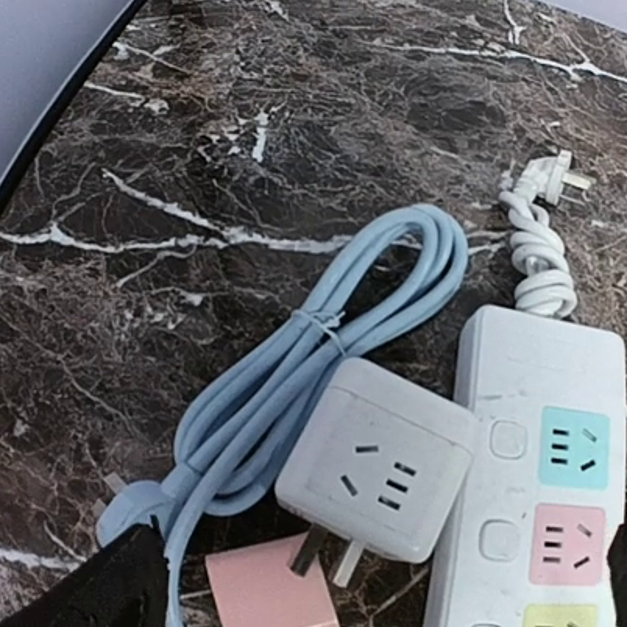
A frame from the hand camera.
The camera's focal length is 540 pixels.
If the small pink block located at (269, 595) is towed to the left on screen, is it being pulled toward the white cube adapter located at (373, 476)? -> no
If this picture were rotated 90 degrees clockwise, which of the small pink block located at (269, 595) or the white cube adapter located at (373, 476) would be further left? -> the small pink block
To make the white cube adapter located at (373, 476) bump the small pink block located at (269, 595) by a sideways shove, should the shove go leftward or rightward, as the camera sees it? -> leftward
